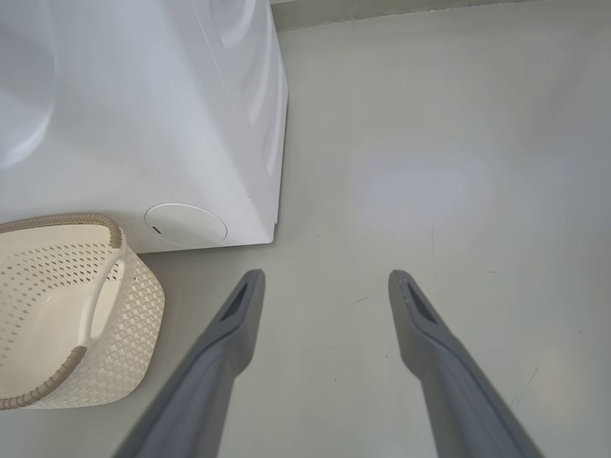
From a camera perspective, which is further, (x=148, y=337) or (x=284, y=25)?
(x=284, y=25)

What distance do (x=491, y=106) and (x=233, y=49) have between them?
48.9cm

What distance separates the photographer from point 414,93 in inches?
24.86

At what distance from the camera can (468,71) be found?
2.109 ft

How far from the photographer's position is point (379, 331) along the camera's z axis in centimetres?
37.5

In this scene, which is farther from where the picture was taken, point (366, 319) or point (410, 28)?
point (410, 28)

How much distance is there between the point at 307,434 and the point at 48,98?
1.335 ft

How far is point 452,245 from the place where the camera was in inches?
16.63

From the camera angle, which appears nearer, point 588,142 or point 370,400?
point 370,400

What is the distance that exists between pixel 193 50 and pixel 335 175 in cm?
32.9

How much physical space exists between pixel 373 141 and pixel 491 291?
325 mm

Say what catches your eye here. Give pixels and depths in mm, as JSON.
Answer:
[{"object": "cream basket", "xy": [24, 312], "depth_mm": 469}, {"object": "white washing machine", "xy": [119, 114], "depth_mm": 275}]

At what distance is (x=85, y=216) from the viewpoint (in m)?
0.393

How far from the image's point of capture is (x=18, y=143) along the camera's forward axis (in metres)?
0.317

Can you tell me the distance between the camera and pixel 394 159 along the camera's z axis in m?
0.534

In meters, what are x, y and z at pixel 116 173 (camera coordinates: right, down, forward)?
(-0.202, -0.059, 0.338)

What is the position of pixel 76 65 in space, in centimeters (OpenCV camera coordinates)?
(-17.6, -12.5, 23.8)

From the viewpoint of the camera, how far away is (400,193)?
1.608ft
